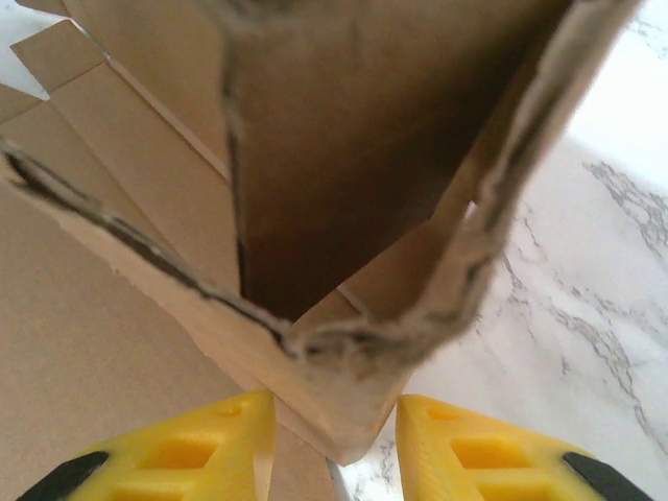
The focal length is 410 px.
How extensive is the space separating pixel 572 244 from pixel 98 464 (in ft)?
0.687

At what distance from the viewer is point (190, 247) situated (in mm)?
212

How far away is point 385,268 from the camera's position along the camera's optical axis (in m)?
0.191

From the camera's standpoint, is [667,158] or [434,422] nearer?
[434,422]

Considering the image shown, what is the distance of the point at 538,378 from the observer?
17.3 cm

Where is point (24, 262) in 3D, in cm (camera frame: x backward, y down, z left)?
(-21.1, 0.4, 16.0)

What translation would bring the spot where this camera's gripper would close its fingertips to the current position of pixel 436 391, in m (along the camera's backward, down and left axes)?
(-0.079, 0.022, -0.043)

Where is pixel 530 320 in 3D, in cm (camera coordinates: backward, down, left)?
(-18.4, 3.0, -8.9)

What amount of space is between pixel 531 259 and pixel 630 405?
7.2 cm

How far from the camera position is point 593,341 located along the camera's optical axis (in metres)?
0.178

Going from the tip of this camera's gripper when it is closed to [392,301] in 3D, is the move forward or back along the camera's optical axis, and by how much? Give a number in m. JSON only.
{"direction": "forward", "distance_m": 0.094}

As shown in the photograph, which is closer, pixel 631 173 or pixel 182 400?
pixel 182 400

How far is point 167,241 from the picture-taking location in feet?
0.702

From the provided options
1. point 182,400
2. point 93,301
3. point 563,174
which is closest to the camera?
point 182,400

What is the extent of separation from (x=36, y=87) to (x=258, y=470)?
0.306 m

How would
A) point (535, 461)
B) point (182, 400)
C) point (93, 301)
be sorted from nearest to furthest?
point (535, 461), point (182, 400), point (93, 301)

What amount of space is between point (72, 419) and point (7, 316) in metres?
0.066

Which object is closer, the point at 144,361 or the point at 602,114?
the point at 144,361

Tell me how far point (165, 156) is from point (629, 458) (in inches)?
10.43

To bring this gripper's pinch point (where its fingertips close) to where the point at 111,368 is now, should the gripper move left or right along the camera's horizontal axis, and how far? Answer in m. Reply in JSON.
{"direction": "left", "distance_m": 0.101}

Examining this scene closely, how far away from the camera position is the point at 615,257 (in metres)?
0.196

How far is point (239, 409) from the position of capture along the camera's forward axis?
0.080m

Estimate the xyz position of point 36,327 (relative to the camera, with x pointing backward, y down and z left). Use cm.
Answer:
(-19.4, 3.5, 14.2)

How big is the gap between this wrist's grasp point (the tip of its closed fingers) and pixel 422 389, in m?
0.090

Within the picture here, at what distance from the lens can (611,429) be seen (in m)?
0.162

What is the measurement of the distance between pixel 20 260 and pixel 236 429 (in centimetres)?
20.4

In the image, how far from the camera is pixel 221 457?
2.48 inches
